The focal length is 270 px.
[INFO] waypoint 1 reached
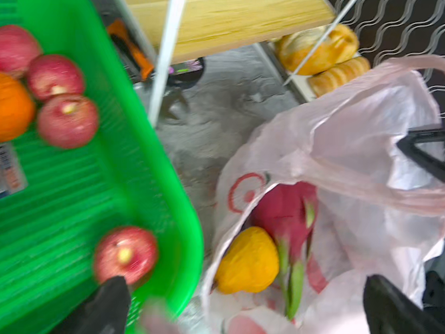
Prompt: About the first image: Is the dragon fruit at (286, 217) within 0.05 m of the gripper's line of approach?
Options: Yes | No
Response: No

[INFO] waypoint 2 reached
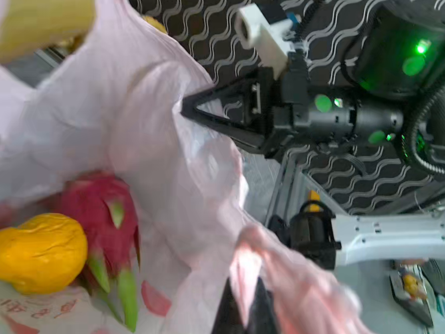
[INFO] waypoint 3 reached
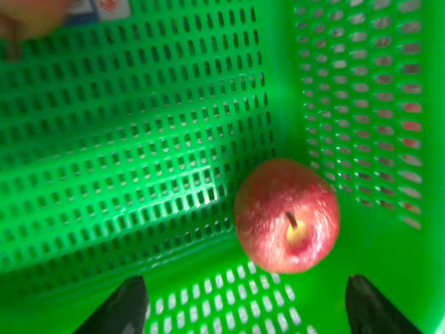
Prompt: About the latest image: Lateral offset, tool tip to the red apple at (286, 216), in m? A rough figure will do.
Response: right: 0.02 m

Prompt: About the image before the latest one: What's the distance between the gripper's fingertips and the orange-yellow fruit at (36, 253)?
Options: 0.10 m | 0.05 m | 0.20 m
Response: 0.20 m

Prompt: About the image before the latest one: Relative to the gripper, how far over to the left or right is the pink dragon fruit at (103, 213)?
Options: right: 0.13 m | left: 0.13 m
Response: left: 0.13 m

